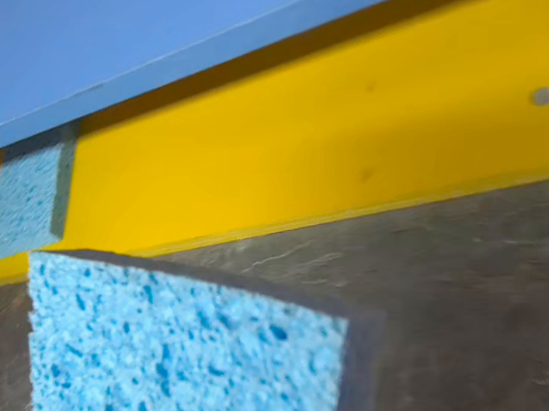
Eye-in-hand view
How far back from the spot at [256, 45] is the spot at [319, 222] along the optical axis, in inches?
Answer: 4.5in behind.
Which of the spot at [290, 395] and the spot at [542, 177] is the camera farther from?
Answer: The spot at [542, 177] is further.
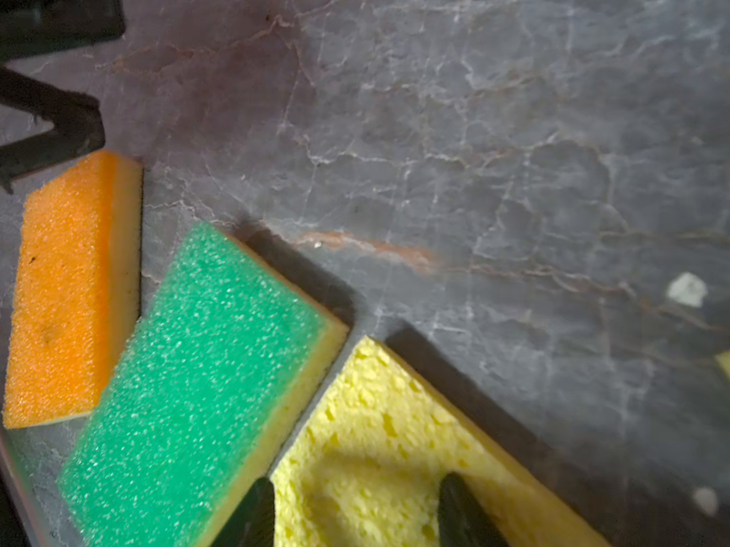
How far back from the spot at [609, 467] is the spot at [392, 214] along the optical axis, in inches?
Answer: 1.6in behind.
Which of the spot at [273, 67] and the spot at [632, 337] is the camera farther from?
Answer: The spot at [273, 67] is further.
